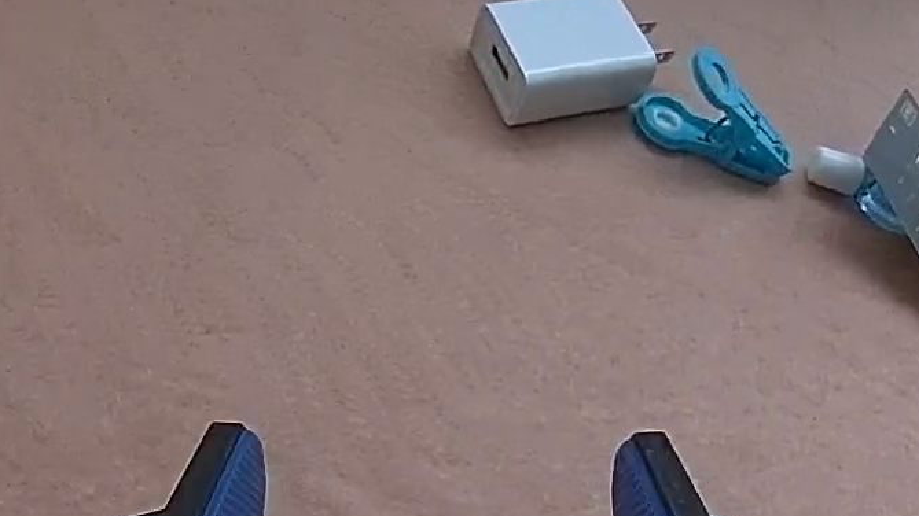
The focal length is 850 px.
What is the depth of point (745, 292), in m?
0.239
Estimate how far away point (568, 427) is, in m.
0.207
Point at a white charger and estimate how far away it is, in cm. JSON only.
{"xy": [574, 50], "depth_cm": 24.2}
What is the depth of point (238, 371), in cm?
19.7
